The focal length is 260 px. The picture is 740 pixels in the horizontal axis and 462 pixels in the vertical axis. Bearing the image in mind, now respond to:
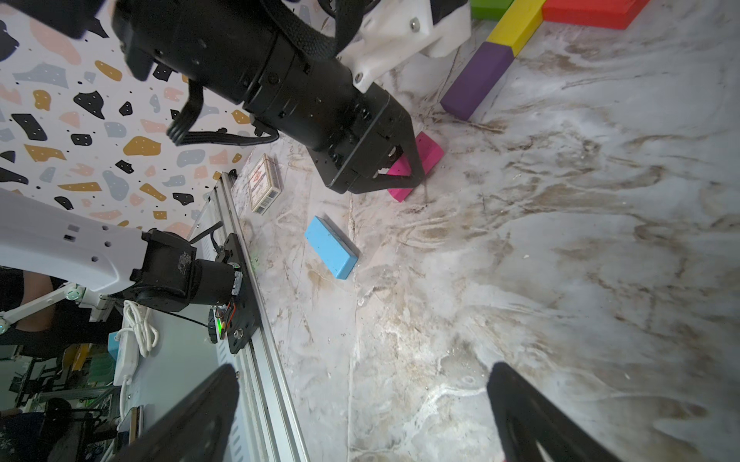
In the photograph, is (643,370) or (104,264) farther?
(104,264)

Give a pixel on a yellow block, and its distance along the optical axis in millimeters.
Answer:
(516, 21), 221 millimeters

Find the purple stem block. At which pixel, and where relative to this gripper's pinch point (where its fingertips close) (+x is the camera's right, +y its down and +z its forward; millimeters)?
[476,80], offset (99, -174, 135)

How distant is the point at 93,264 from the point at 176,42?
279mm

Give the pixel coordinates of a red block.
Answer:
(589, 12)

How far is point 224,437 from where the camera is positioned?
8.7cm

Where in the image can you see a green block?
(490, 6)

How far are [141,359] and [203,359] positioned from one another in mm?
353

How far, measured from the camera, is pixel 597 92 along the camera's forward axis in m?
0.181

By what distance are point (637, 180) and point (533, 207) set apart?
0.055 m

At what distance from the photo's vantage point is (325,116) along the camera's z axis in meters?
0.163

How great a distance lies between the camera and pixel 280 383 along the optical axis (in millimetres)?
307

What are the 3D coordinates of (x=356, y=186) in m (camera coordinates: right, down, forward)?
(-0.006, -0.028, 0.186)

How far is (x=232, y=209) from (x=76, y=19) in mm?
463

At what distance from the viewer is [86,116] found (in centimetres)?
46.5

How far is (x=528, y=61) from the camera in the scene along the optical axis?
0.220 metres

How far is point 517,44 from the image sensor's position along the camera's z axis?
0.220m

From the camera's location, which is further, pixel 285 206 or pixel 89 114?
pixel 89 114

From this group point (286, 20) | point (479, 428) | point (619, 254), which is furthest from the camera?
point (479, 428)

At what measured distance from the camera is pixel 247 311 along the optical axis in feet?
1.227

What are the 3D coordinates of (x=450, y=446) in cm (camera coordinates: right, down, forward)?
(6.0, 14.2, 18.2)
